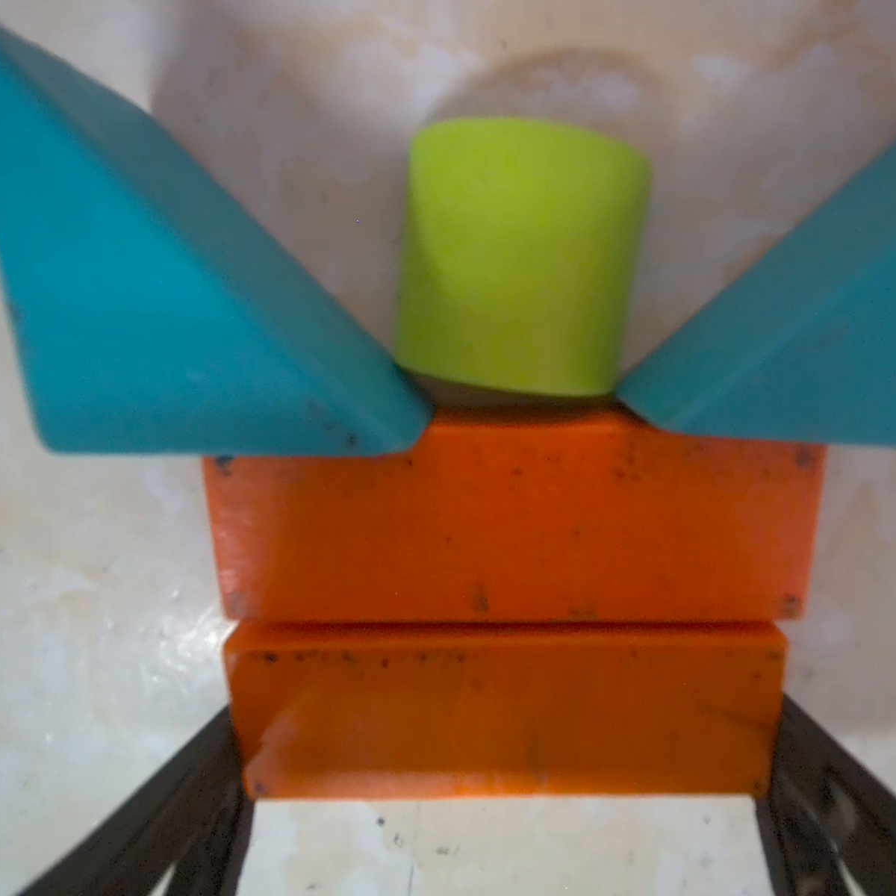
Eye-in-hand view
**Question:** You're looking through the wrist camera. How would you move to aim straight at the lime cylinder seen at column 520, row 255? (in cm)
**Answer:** To point right at the lime cylinder seen at column 520, row 255, I need to shift 0.4cm right and 7.9cm up.

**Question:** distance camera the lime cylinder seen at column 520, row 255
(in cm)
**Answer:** Measured from the camera, the lime cylinder seen at column 520, row 255 is 6.3cm away.

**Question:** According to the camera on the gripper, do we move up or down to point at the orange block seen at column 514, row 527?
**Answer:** Per the wrist feed, pointing the jaws at the orange block seen at column 514, row 527 needs a move up.

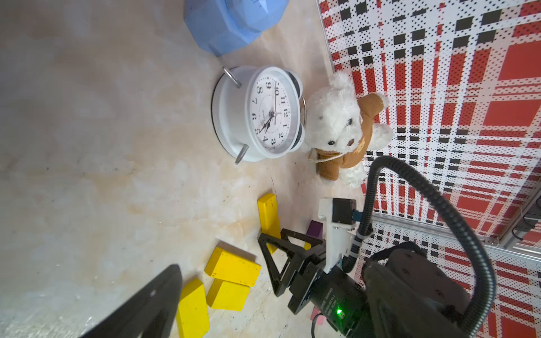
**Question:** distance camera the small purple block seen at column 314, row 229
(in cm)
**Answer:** Measured from the camera, the small purple block seen at column 314, row 229 is 42.6cm away.

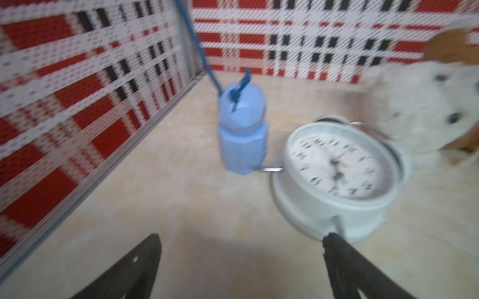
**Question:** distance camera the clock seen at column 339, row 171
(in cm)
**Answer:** Measured from the camera, the clock seen at column 339, row 171 is 15.7cm away.

